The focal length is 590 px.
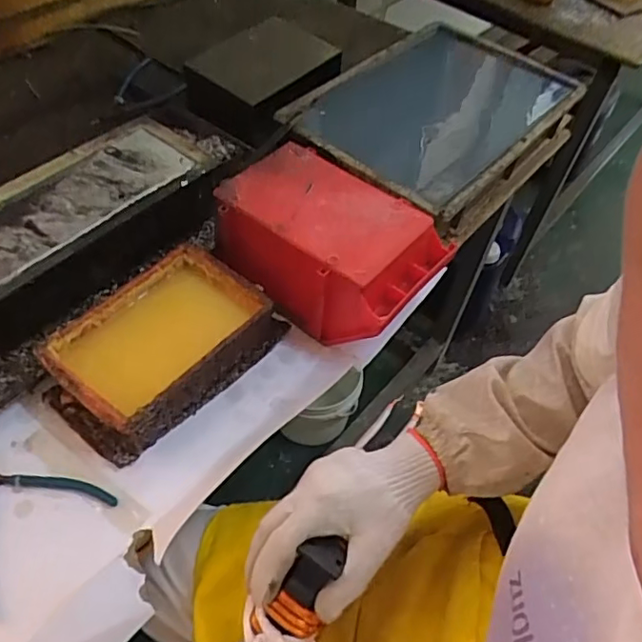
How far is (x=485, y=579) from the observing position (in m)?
0.447

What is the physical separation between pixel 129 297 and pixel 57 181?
183 mm

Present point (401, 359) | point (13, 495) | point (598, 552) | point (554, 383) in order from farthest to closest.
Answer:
point (401, 359) → point (13, 495) → point (554, 383) → point (598, 552)

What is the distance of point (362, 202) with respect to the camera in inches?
25.84

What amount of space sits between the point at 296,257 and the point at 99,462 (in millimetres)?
274

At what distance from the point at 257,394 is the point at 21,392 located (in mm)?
235

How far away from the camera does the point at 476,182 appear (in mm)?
780

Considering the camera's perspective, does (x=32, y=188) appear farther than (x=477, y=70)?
No

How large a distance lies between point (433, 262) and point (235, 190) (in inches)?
9.25

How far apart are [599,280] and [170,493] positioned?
5.839ft

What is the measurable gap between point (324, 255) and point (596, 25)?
1116mm

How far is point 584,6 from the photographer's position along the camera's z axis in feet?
4.398

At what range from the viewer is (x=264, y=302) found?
0.605 metres

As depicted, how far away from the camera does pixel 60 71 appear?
0.963 metres

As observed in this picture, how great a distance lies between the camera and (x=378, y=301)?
604mm

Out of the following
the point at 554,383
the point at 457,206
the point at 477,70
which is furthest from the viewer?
the point at 477,70

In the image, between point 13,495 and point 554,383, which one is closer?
point 554,383

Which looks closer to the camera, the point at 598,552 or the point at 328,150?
the point at 598,552

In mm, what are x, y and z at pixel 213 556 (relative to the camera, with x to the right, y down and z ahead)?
(-100, 219, 546)

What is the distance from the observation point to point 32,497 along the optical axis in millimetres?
528

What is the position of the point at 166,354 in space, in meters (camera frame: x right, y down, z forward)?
(-0.162, 0.035, 0.615)

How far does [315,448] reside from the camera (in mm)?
1412

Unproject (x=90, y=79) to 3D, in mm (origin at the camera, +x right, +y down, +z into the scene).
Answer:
(-370, -388, 943)
